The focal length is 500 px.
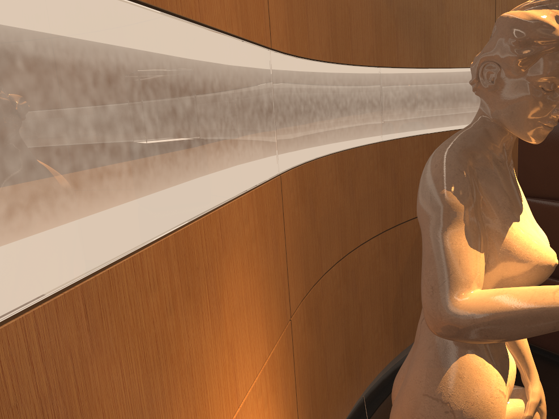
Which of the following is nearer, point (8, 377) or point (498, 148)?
point (8, 377)

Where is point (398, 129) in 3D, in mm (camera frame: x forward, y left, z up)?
(2945, -698, 467)

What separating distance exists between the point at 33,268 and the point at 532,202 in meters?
3.15

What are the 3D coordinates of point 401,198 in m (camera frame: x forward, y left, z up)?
(3.02, -0.73, 0.07)

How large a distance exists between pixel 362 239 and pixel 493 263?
5.75 ft

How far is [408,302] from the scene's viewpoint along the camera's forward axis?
126 inches

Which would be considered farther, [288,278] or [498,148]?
[288,278]

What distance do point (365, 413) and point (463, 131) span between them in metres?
2.19

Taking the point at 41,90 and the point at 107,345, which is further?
the point at 107,345

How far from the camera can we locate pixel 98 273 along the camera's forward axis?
28.7 inches

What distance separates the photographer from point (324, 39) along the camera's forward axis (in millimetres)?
2166

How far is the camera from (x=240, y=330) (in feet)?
4.21

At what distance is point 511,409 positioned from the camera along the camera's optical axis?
1252 mm

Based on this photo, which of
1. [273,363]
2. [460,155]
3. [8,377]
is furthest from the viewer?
[273,363]

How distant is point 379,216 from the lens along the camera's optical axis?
2827 millimetres

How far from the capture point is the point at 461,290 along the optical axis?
0.85m

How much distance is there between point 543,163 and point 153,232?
281 centimetres

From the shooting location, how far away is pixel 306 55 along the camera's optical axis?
6.50ft

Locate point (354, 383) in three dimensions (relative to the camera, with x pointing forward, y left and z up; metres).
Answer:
(2.65, -0.40, -0.92)

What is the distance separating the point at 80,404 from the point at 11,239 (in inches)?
10.0

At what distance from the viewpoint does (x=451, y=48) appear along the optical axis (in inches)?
128

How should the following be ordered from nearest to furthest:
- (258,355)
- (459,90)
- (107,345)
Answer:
(107,345)
(258,355)
(459,90)

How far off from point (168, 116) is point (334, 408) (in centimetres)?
188
